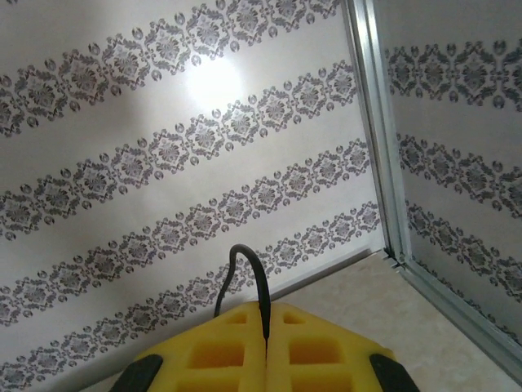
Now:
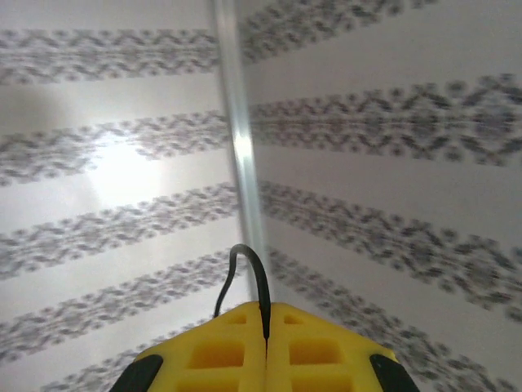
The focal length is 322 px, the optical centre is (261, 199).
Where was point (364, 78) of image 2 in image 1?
out of view
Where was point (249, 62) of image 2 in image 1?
out of view
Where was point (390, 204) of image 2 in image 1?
out of view
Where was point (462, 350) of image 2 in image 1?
out of view
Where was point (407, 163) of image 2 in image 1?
out of view
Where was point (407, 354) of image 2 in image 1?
out of view
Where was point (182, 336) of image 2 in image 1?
on the gripper
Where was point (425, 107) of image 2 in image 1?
out of view
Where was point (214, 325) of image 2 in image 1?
on the gripper
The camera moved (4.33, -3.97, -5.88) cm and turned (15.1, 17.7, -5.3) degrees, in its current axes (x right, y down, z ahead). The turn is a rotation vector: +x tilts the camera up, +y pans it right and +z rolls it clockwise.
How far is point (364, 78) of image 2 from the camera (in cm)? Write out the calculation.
Same point in image 1: out of view, so can't triangulate
Depth ≈ 34.6 cm
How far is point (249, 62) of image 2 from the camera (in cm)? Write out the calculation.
Same point in image 1: out of view, so can't triangulate
Depth ≈ 53.2 cm
